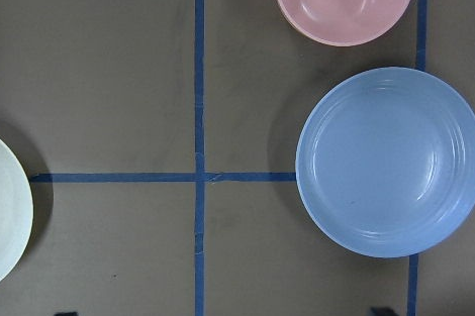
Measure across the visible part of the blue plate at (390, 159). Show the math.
True span ≈ 20.1 cm
Edge pixels: (390, 68), (390, 256)
Span in the image = 256 - 68 = 188 px
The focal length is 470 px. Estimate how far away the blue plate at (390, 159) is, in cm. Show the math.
Distance = focal length · true span / span in the image = 470 · 20.1 / 188 = 50.2 cm
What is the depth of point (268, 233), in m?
0.520
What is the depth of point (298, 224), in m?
0.519
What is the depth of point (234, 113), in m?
0.510
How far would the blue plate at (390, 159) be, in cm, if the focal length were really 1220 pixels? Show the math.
Distance = focal length · true span / span in the image = 1220 · 20.1 / 188 = 130.4 cm
